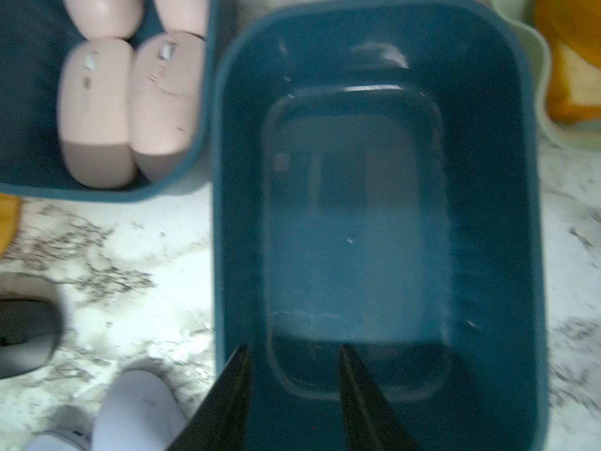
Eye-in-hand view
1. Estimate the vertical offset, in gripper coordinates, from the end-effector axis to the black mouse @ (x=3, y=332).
6.3 centimeters down
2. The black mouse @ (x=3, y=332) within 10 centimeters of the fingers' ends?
No
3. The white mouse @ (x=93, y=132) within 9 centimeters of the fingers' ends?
No
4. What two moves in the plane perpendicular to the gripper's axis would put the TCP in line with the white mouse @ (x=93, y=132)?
15.0 centimeters left and 5.9 centimeters up
